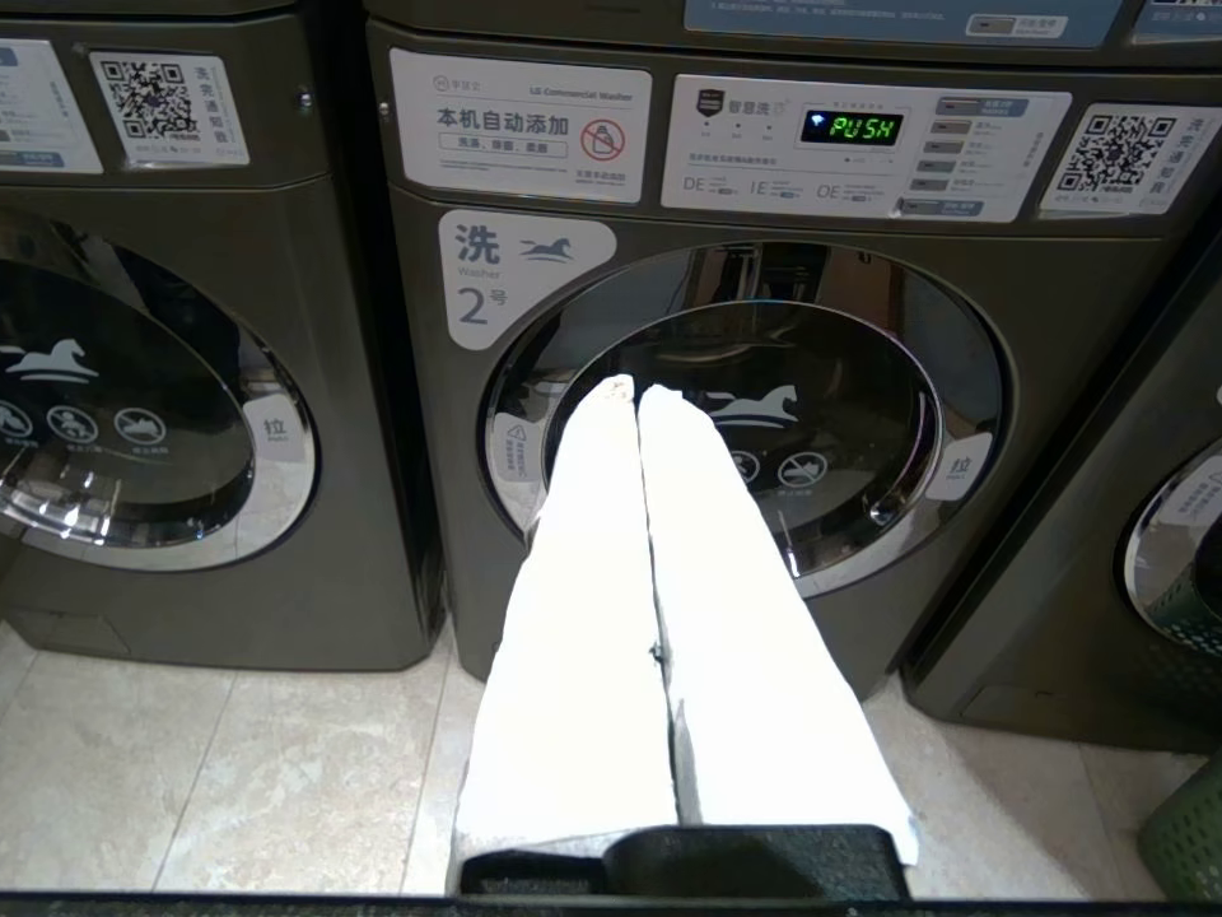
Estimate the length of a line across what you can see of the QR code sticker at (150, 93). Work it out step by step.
Real size ~ 5.6 cm
Edges: (148, 136), (152, 61)
Size in the image = sqrt((152 - 148)**2 + (136 - 61)**2) = 75 px
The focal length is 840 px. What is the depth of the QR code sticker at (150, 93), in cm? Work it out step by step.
Depth = focal length * real size / size in the image = 840 * 5.6 / 75 = 62.7 cm
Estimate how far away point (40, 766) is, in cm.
123.7
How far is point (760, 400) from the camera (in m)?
0.838
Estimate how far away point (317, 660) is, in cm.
128.9
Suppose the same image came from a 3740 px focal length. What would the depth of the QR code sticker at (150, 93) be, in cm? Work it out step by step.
Depth = focal length * real size / size in the image = 3740 * 5.6 / 75 = 279.3 cm
